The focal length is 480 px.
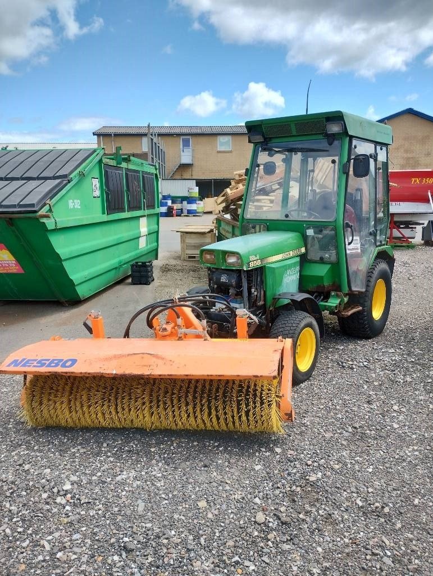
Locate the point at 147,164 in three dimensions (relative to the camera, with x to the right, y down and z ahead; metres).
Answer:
(-1.37, -2.45, 9.46)

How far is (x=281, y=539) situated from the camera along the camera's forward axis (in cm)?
239

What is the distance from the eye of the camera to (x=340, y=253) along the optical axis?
14.8 feet

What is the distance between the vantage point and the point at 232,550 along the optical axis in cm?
233

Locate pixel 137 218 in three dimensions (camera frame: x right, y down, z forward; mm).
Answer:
(-1499, -1322, 9062)

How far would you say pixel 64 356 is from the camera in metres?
3.27

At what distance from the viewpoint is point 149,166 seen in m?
9.60

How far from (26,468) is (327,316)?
4157mm

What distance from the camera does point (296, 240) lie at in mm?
4520

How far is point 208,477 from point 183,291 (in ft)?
17.3

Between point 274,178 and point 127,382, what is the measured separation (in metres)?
2.58

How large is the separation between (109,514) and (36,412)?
3.65 ft

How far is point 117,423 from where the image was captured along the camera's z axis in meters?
3.31

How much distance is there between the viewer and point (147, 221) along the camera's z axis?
31.8 ft

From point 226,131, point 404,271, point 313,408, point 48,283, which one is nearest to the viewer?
point 313,408

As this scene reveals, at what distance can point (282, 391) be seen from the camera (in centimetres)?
322

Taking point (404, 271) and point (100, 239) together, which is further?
point (404, 271)

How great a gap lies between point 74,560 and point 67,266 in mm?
4488

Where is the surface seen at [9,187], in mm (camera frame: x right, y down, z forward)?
(-2707, -1309, 6211)

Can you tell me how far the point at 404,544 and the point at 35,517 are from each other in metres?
1.92

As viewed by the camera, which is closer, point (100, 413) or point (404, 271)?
point (100, 413)

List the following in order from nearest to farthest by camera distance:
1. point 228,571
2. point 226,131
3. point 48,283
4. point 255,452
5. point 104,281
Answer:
point 228,571, point 255,452, point 48,283, point 104,281, point 226,131

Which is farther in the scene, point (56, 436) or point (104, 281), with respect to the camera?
point (104, 281)
